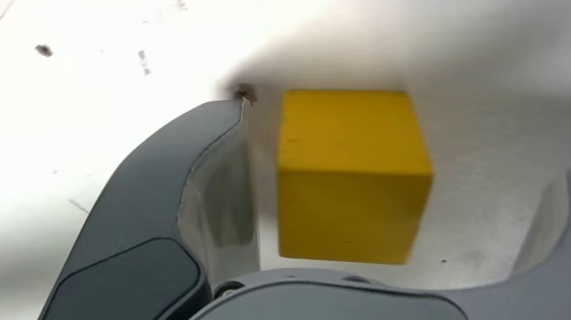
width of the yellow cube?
Approximately 3.9 cm.
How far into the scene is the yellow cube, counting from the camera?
Approximately 10.8 cm.
